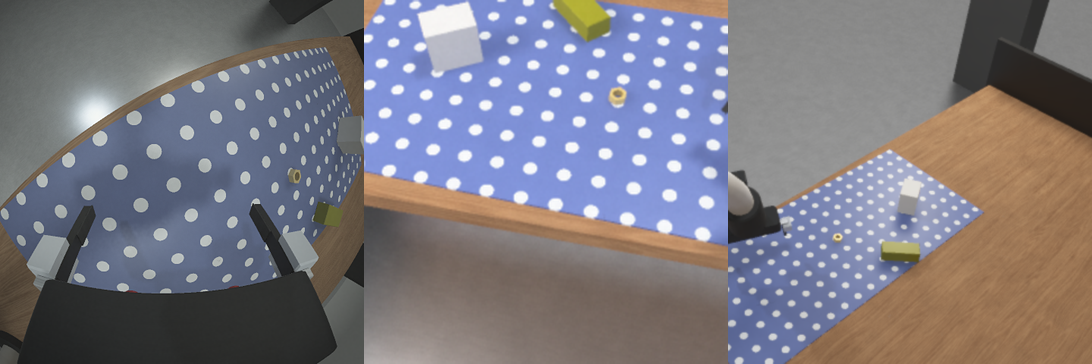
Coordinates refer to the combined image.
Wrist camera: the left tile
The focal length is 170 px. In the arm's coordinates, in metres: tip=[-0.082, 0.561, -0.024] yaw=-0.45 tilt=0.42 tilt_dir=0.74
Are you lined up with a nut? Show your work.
Nut: pixel (292, 176)
Where the gripper would land: (163, 196)
Gap right in the picture: about 0.152 m
Gap up in the picture: about 0.016 m
Picture right, in the arm's axes = (cos(yaw), sin(yaw)) = (cos(-0.45), sin(-0.45)) = (0.900, -0.435)
Picture up, in the arm's axes = (-sin(yaw), cos(yaw)) = (0.435, 0.900)
Move = gap right * picture right + gap up * picture up = 0.152 * (0.900, -0.435) + 0.016 * (0.435, 0.900) = (0.144, -0.052) m
New position = tip + move = (-0.082, 0.561) + (0.144, -0.052) = (0.062, 0.509) m
Length of the move = sqrt(0.144^2 + (-0.052)^2) = 0.153 m
Lined up (within 0.02 m)? 0.153 >= 0.02, so no
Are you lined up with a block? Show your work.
Block: pixel (327, 215)
Where the gripper would land: (163, 196)
Gap right in the picture: about 0.240 m
Gap up in the picture: about -0.040 m
Picture right, in the arm's axes = (cos(yaw), sin(yaw)) = (cos(-0.45), sin(-0.45)) = (0.900, -0.435)
Picture up, in the arm's axes = (-sin(yaw), cos(yaw)) = (0.435, 0.900)
Move = gap right * picture right + gap up * picture up = 0.240 * (0.900, -0.435) + (-0.040) * (0.435, 0.900) = (0.199, -0.140) m
New position = tip + move = (-0.082, 0.561) + (0.199, -0.140) = (0.117, 0.421) m
Length of the move = sqrt(0.199^2 + (-0.140)^2) = 0.243 m
Lined up (within 0.02 m)? 0.243 >= 0.02, so no
